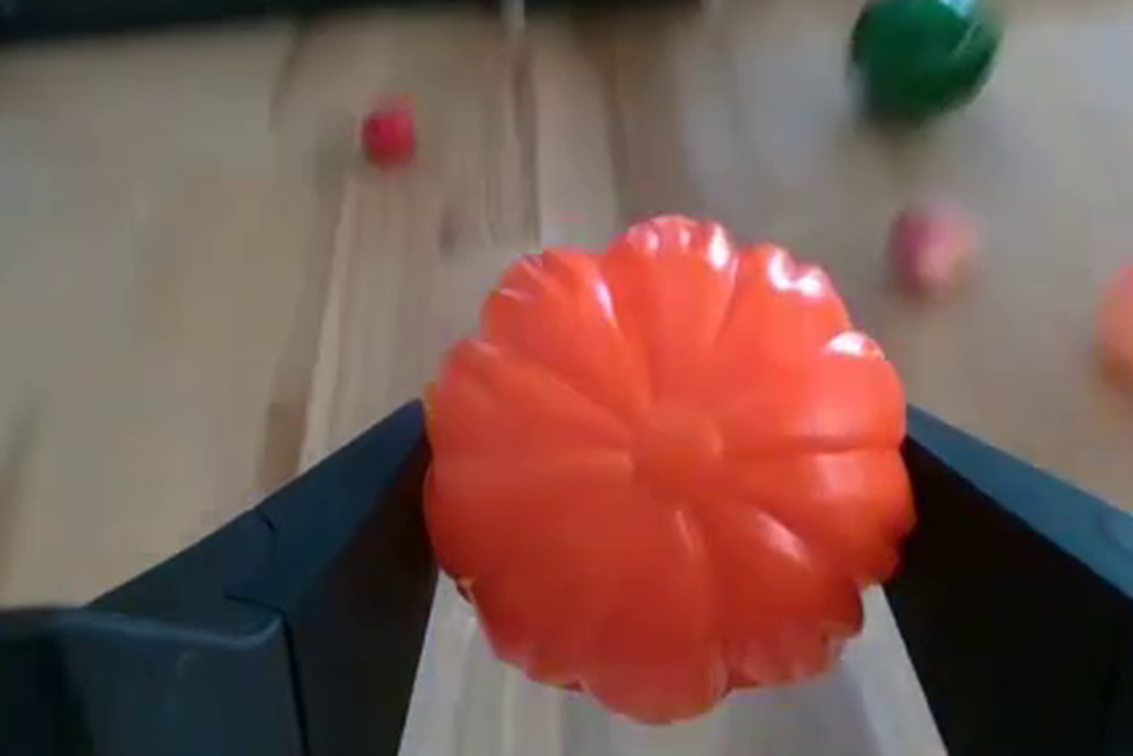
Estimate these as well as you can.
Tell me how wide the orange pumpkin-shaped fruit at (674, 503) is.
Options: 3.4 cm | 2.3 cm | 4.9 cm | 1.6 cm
4.9 cm
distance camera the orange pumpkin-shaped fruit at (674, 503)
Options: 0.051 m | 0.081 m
0.081 m
